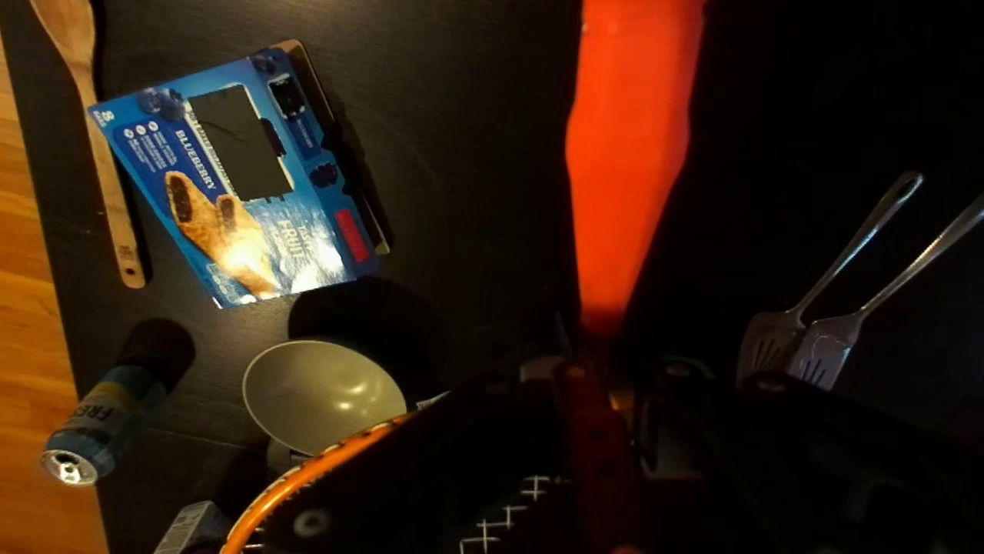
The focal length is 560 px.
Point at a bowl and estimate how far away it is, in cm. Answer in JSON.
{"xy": [327, 396], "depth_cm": 62.1}
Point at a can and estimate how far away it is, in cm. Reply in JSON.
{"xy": [107, 422], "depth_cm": 57.1}
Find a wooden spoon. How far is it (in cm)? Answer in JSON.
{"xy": [101, 154], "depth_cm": 49.1}
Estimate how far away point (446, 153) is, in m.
0.48
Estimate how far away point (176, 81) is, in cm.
42.2
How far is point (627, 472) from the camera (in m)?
0.09
